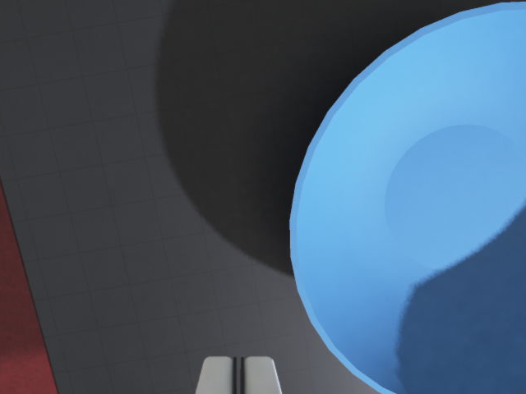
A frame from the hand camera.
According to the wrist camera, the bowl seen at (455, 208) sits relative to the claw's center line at 5 mm up.
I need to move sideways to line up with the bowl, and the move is 112 mm to the right.
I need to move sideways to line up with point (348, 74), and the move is 54 mm to the right.
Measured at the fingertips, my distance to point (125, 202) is 181 mm.
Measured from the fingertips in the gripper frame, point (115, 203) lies 64 mm to the left, 7 mm up and 171 mm forward.
